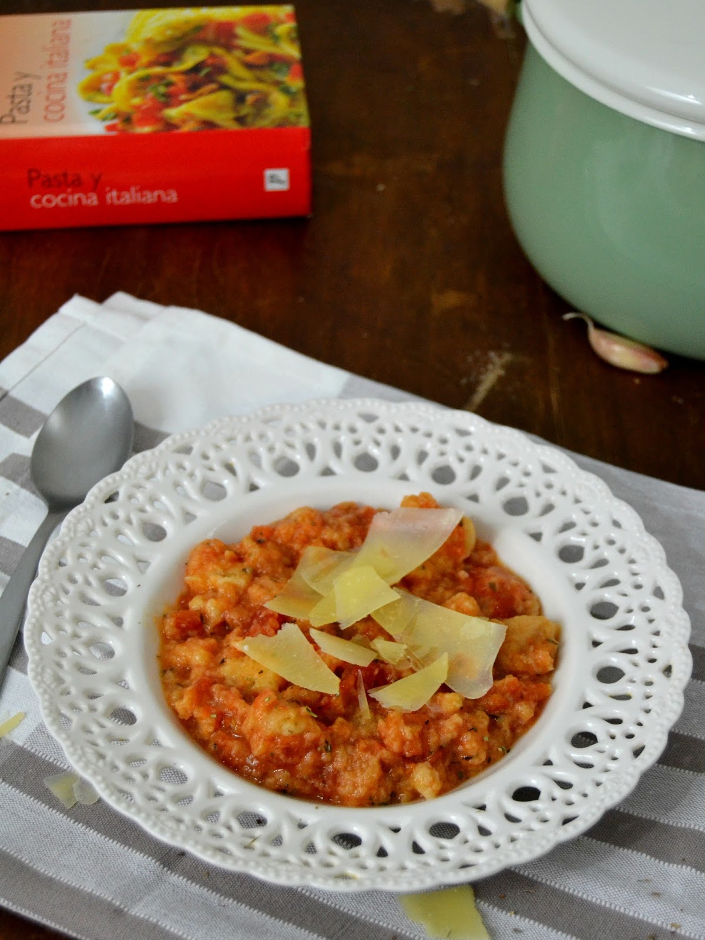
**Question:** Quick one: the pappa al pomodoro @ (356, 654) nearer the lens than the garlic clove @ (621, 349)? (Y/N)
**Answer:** Y

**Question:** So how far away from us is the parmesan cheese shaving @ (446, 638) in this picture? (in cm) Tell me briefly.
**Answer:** In camera coordinates, the parmesan cheese shaving @ (446, 638) has a depth of 52.1 cm.

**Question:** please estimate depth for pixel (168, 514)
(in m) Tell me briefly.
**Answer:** From the viewpoint of this photo, pixel (168, 514) is 0.574 m away.

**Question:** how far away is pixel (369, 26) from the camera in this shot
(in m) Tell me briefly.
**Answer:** Measured from the camera, pixel (369, 26) is 0.927 m away.

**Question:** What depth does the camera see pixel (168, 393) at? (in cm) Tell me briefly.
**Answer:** The depth of pixel (168, 393) is 66.7 cm.

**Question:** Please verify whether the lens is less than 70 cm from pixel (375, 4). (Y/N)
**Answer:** N

